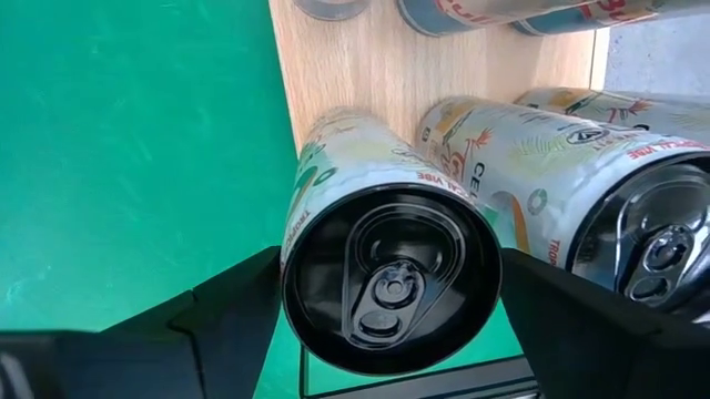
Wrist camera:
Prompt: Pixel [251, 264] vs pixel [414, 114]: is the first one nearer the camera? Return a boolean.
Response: True

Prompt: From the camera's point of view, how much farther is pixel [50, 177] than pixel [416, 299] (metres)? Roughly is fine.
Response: 0.17

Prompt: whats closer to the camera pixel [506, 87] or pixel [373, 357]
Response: pixel [373, 357]

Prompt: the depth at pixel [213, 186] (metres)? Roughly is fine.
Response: 0.28

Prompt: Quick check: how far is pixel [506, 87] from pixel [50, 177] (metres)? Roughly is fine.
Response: 0.33

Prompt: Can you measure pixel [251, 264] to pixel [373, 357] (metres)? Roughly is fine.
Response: 0.04

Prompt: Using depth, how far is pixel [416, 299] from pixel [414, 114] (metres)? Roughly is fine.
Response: 0.16

